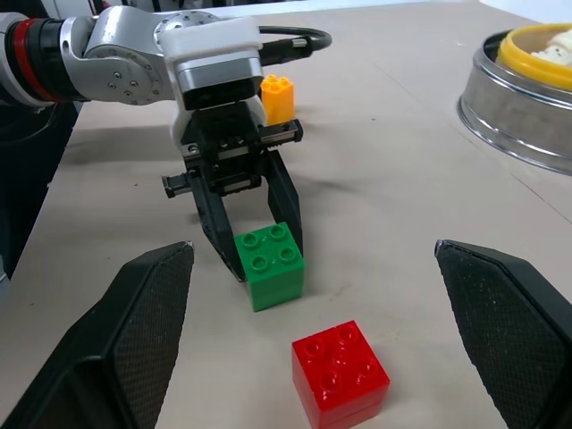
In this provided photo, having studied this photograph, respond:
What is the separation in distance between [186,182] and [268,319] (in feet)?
0.334

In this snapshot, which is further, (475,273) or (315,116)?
(315,116)

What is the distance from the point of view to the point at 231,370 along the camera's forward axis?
0.177 meters

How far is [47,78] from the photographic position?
252 mm

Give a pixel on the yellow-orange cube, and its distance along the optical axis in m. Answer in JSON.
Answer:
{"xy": [276, 96], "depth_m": 0.336}

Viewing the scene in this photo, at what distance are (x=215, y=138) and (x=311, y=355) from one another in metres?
0.125

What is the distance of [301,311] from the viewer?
20.2 centimetres

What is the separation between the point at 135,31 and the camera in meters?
0.236

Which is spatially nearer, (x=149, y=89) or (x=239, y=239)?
(x=239, y=239)

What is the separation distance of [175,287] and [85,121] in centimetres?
35.6

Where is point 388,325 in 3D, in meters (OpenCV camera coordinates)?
(0.059, 0.062, 0.194)

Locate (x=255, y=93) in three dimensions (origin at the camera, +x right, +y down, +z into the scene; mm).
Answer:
(-14, -66, 194)

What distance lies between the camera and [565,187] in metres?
0.286

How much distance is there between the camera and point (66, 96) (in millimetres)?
266

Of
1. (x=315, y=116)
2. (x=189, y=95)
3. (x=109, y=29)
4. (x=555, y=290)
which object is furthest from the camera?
(x=315, y=116)

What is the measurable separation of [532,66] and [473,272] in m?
0.305

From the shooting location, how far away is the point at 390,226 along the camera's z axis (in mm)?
249

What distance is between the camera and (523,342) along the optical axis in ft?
0.218
